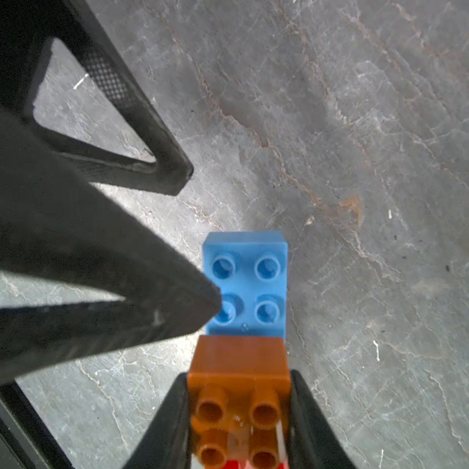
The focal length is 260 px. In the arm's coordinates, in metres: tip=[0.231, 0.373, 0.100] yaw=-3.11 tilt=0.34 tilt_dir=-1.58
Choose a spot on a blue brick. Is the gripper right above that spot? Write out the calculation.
Blue brick: at (244, 278)
Going straight down, the gripper lands at: (238, 385)
Gap right in the picture ≈ 0.002 m
Gap up in the picture ≈ 0.035 m
Picture right, in the arm's axes = (cos(yaw), sin(yaw)) = (cos(-3.11), sin(-3.11)) = (-1.000, -0.032)
Picture up, in the arm's axes = (-sin(yaw), cos(yaw)) = (0.032, -1.000)
Move = gap right * picture right + gap up * picture up = 0.002 * (-1.000, -0.032) + 0.035 * (0.032, -1.000) = (-0.001, -0.035) m
Target = tip + move = (0.231, 0.373) + (-0.001, -0.035) = (0.230, 0.338) m
Distance to move = sqrt((-0.001)^2 + (-0.035)^2) = 0.035 m
Lined up (within 0.02 m)? 0.035 >= 0.02, so no
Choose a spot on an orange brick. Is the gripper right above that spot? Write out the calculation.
Orange brick: at (238, 367)
Going straight down, the gripper lands at: (238, 385)
Gap right in the picture ≈ 0.000 m
Gap up in the picture ≈ 0.013 m
Picture right, in the arm's axes = (cos(yaw), sin(yaw)) = (cos(-3.11), sin(-3.11)) = (-1.000, -0.032)
Picture up, in the arm's axes = (-sin(yaw), cos(yaw)) = (0.032, -1.000)
Move = gap right * picture right + gap up * picture up = 0.000 * (-1.000, -0.032) + 0.013 * (0.032, -1.000) = (0.000, -0.013) m
Target = tip + move = (0.231, 0.373) + (0.000, -0.013) = (0.231, 0.360) m
Distance to move = sqrt(0.000^2 + (-0.013)^2) = 0.013 m
Lined up (within 0.02 m)? 0.013 < 0.02, so yes
